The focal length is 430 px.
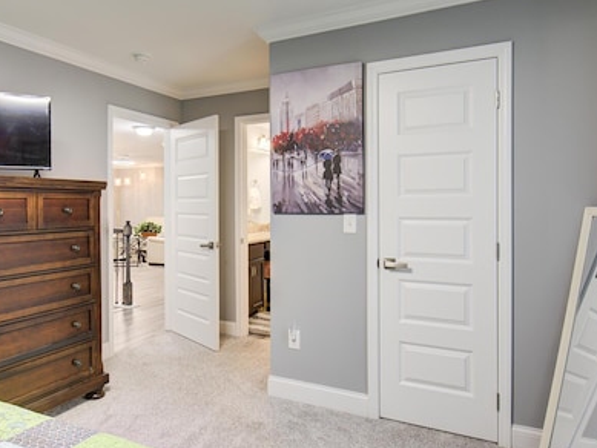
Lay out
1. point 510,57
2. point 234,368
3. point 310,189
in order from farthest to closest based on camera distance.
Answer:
point 234,368
point 310,189
point 510,57

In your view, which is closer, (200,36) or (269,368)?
(200,36)

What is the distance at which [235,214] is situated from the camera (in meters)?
4.34

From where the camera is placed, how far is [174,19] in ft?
8.81

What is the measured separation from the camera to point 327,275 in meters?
2.94

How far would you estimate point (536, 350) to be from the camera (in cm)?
254

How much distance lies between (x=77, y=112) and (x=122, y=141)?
16.3 feet

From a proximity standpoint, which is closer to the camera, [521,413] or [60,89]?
[521,413]

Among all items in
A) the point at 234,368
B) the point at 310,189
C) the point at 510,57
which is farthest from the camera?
the point at 234,368

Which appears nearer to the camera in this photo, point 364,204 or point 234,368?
point 364,204

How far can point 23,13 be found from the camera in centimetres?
250

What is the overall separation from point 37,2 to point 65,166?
49.4 inches

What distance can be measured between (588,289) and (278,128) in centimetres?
195

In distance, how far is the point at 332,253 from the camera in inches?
115

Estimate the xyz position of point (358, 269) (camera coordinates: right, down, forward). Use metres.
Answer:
(0.37, 0.28, 2.85)

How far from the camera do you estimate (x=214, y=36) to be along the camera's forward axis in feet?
9.84

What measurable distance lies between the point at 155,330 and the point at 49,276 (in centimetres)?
212

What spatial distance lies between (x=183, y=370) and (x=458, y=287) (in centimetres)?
217

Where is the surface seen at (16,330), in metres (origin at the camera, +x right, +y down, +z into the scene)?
(-1.63, 0.61, 2.38)

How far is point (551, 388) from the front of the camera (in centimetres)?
246

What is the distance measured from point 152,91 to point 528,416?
391cm

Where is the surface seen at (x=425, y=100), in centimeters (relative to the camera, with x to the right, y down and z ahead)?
(74, -74, 262)

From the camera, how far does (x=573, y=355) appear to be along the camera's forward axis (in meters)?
2.37
